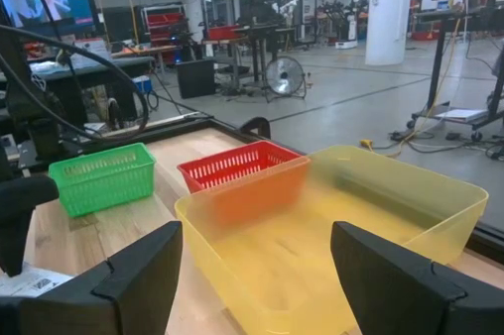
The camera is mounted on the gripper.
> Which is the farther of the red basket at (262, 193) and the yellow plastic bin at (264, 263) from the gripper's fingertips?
red basket
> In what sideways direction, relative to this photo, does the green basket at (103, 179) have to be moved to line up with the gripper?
right
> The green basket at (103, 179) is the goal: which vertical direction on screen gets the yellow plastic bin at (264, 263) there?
up
